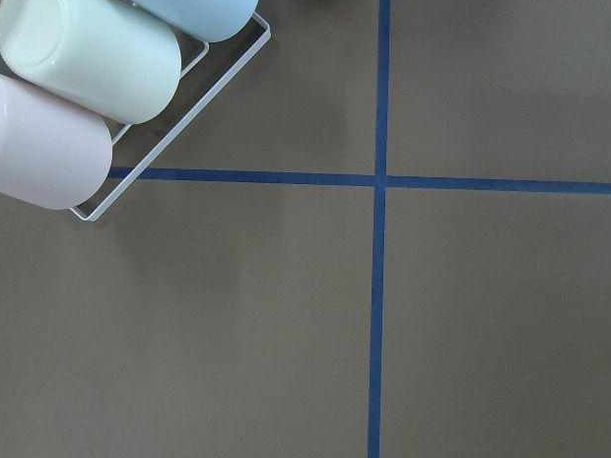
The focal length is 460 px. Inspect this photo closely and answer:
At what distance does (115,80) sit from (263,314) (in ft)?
0.703

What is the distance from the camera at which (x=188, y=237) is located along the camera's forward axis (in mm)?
394

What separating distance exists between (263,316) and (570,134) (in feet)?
1.020

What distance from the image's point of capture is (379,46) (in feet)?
1.322

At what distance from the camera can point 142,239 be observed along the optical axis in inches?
15.48

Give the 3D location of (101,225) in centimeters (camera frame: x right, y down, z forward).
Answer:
(-17.5, -0.3, 39.4)

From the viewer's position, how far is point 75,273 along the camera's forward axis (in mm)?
392

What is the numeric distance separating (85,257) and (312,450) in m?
0.254

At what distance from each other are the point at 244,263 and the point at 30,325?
189 millimetres

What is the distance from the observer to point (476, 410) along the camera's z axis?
1.273 ft

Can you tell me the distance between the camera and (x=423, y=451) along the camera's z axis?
1.267 feet

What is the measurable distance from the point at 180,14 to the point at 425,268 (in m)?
0.268

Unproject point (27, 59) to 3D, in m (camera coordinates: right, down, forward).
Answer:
(-0.149, -0.091, 0.245)

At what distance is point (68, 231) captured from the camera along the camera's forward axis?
393mm

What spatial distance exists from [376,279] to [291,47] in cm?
21.5

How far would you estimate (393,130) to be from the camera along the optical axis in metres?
0.399

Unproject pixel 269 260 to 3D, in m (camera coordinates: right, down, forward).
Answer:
(-0.031, 0.027, 0.393)

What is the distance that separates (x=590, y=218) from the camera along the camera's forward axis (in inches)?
15.61

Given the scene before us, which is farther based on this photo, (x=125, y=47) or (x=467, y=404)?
(x=467, y=404)

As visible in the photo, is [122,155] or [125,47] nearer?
[125,47]
